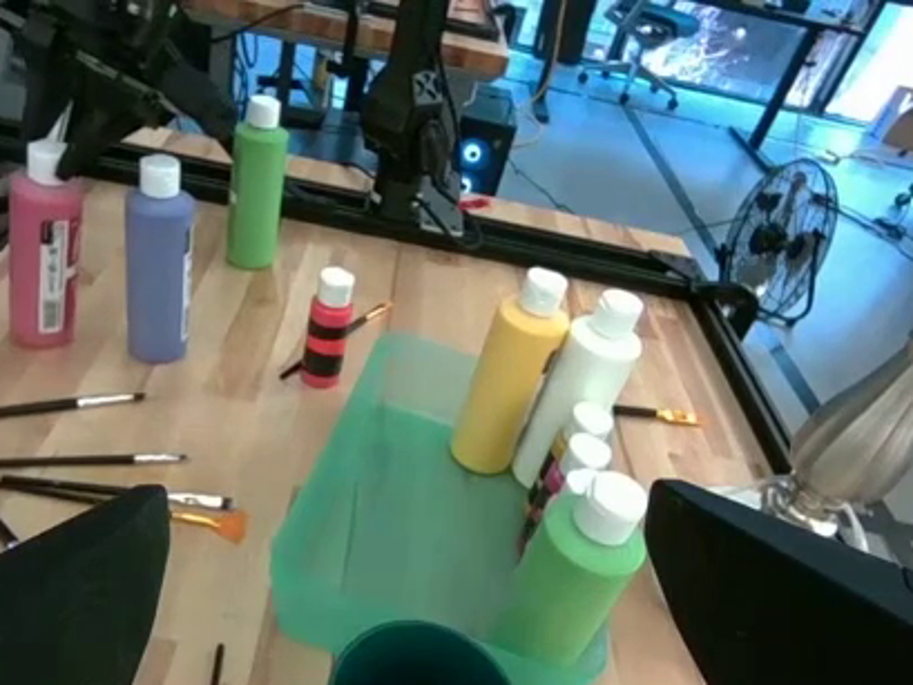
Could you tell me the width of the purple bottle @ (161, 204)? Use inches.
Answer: 1.9 inches.
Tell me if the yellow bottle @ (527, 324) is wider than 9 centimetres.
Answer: No.
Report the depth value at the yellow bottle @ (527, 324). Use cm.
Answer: 47.4 centimetres.
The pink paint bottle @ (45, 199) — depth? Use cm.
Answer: 50.1 centimetres.
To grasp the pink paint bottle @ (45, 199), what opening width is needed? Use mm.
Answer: 48 millimetres.
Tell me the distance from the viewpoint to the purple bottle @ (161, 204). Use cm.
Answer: 51.2 centimetres.
